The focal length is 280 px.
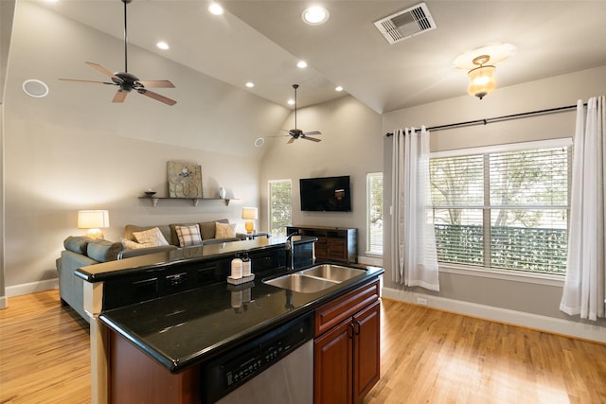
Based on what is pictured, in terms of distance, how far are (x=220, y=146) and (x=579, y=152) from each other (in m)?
6.35

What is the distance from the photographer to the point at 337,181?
6.47m

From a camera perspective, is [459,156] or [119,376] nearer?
[119,376]

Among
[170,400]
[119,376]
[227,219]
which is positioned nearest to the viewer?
[170,400]

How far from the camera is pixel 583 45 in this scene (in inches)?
97.6

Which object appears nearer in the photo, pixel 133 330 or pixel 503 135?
pixel 133 330

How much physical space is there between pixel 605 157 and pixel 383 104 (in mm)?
2381

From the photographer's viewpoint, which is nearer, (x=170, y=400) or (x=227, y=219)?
(x=170, y=400)

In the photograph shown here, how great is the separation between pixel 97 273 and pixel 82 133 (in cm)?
490

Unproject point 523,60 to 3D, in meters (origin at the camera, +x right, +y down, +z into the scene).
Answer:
(2.13, -1.37, 2.71)

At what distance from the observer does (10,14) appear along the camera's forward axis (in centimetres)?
217

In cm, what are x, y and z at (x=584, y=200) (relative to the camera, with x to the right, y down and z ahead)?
(286, -2, 284)

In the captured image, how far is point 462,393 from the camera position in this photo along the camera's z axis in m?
2.15

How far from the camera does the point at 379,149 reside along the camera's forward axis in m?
5.98

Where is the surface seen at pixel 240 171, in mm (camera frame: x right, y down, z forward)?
(-1698, -817, 7539)

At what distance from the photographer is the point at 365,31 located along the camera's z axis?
2.23 m

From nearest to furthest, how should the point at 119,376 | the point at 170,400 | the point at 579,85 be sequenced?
the point at 170,400, the point at 119,376, the point at 579,85

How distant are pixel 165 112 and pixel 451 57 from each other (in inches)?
196

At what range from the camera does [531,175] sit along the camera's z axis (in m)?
3.26

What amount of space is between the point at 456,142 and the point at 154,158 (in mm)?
5597

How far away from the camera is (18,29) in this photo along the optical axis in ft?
11.3

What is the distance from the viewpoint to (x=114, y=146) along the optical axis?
530 centimetres

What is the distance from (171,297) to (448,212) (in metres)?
3.53
